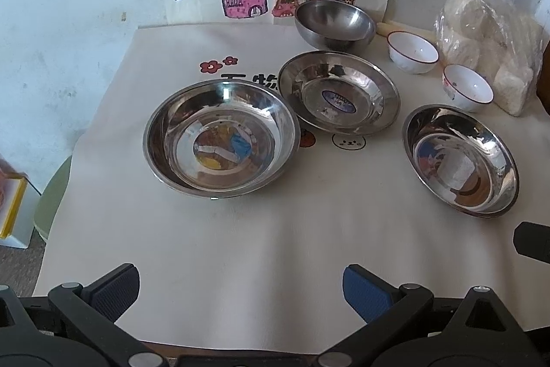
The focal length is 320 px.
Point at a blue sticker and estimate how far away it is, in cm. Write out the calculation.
Location: (339, 98)
Endpoints: (321, 92), (356, 111)
Size in the image = √((356 − 321)² + (111 − 92)²) = 40 px
Actual size ≈ 5.2 cm
Depth = focal length × actual size / size in the image = 320 × 5.2 / 40 = 41.6 cm
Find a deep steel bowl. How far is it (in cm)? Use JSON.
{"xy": [335, 22], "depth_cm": 45.1}
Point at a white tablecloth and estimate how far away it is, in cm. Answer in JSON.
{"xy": [238, 238], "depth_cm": 30.5}
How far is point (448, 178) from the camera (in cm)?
32.1
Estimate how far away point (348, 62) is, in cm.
41.3
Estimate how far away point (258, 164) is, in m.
0.35
